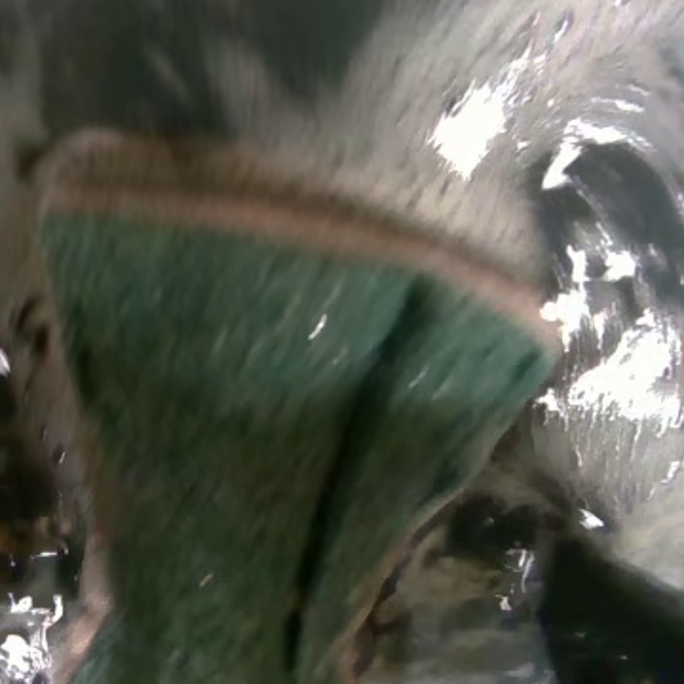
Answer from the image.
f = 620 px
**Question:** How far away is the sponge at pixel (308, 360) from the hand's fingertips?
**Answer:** approx. 3.7 cm

